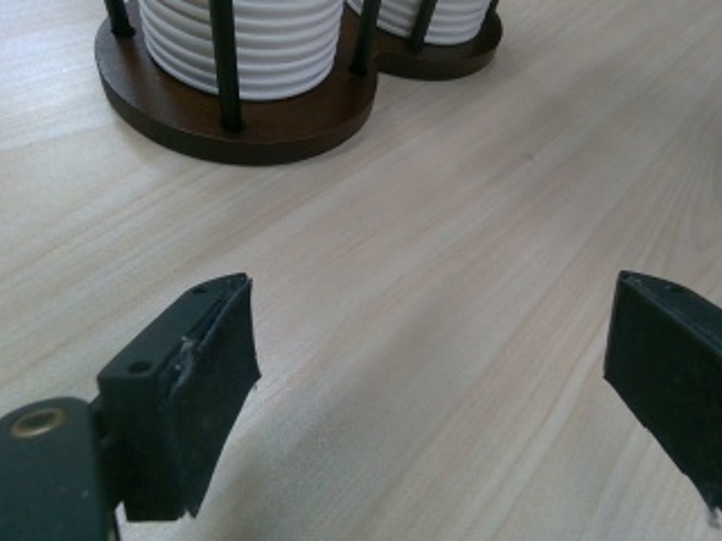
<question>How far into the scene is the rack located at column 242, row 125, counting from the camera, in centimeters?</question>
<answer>17.3 centimeters</answer>
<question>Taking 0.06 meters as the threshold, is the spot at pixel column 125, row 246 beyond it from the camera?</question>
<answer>yes</answer>
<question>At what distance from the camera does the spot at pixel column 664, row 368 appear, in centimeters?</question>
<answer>7.7 centimeters</answer>
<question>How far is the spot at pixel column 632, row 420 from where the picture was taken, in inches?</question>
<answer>5.8 inches</answer>
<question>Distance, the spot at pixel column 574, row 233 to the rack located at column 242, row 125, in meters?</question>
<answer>0.133 meters</answer>
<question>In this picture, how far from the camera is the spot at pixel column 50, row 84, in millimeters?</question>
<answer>182 millimeters</answer>
